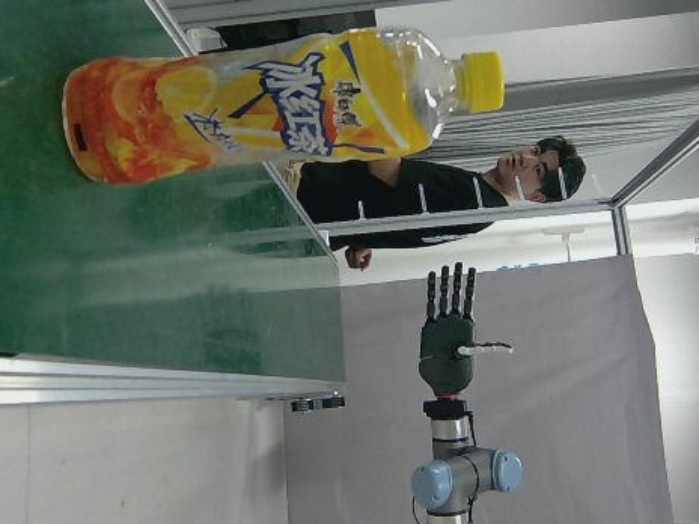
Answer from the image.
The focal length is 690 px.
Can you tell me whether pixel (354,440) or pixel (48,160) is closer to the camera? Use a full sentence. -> Between pixel (48,160) and pixel (354,440), the nearer to the camera turns out to be pixel (48,160).
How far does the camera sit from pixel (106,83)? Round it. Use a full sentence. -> The depth of pixel (106,83) is 0.34 meters.
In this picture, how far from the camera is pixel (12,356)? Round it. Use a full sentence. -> From the viewpoint of this photo, pixel (12,356) is 0.30 meters away.
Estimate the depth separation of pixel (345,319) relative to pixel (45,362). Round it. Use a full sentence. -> From the viewpoint, pixel (345,319) is farther than pixel (45,362) by approximately 1.53 meters.
